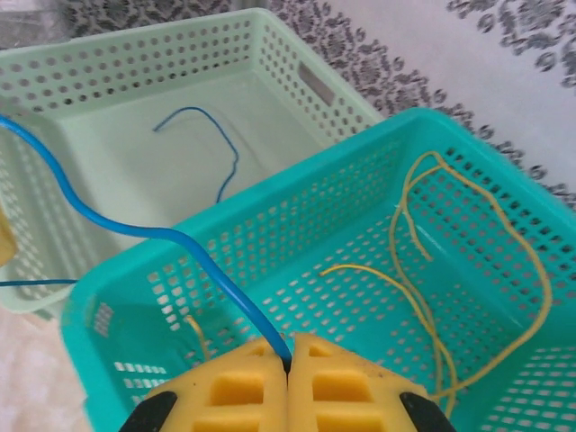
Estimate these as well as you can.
The camera sees the spot at pixel 37,18 at a depth of 36.9 cm.
Of the spot at pixel 204,183 and the spot at pixel 446,361, the more remote from the camera is the spot at pixel 204,183.
Checking the spot at pixel 550,104 against the spot at pixel 211,96, the farther from the camera turns out to be the spot at pixel 211,96.
The camera sees the spot at pixel 183,67 at a depth of 42.1 cm.
distance from the spot at pixel 204,183 to the spot at pixel 274,149 is roughly 9.5 cm
The spot at pixel 274,149 appears at a camera distance of 41.9 cm.
The 3D distance between the spot at pixel 211,96 and the spot at pixel 446,361 comes to 39.3 cm.
